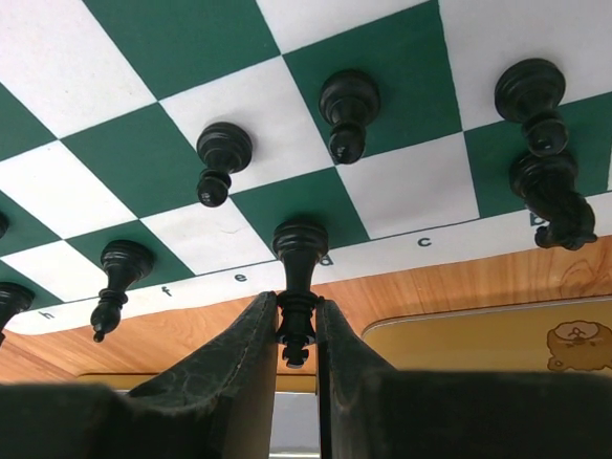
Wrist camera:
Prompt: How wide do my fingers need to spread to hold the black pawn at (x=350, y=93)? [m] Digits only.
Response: 0.013

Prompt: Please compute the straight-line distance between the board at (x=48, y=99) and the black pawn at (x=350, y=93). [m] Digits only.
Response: 0.082

